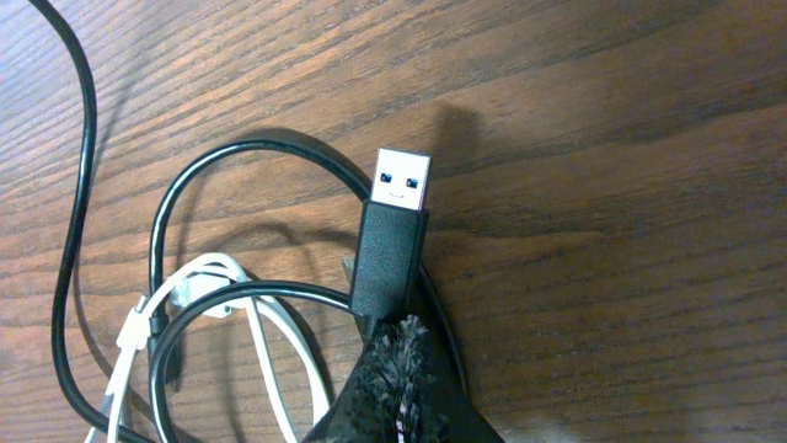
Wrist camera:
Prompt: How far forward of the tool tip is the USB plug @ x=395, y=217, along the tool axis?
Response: roughly 7 mm

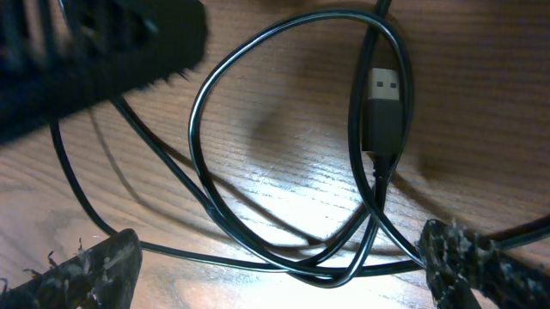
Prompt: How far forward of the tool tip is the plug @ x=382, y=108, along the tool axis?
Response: roughly 36 mm

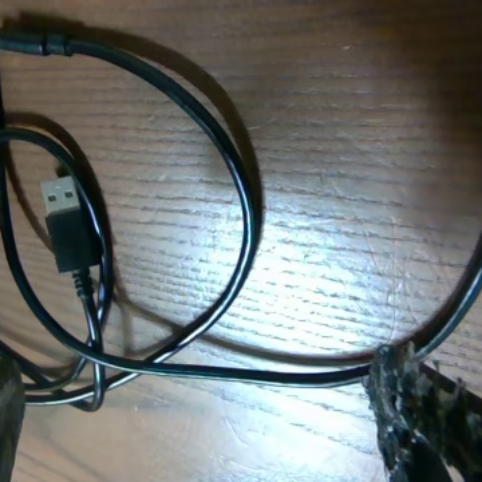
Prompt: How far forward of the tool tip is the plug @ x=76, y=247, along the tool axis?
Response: roughly 69 mm

